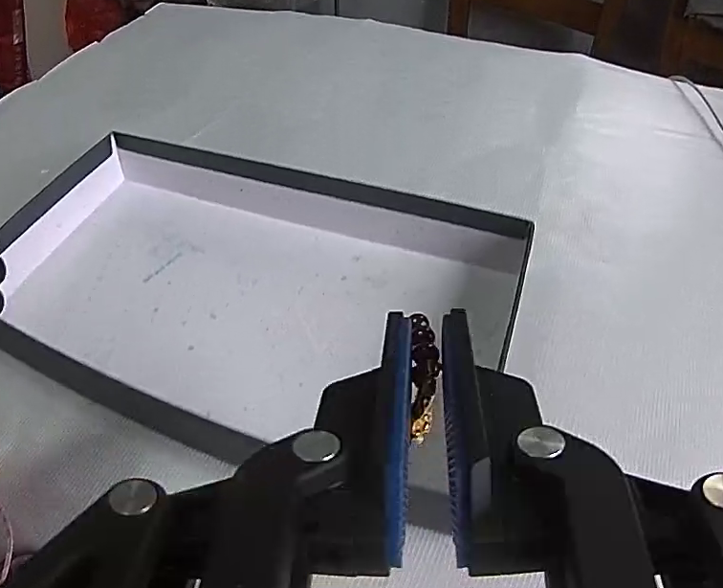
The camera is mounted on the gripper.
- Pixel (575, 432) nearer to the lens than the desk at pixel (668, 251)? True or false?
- true
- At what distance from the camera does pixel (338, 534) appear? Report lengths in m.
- 0.069 m
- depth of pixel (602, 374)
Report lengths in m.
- 0.289 m
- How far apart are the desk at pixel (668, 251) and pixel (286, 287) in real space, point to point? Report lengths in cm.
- 24.5 cm
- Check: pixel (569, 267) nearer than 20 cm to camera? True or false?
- false
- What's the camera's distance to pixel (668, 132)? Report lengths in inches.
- 17.8 in
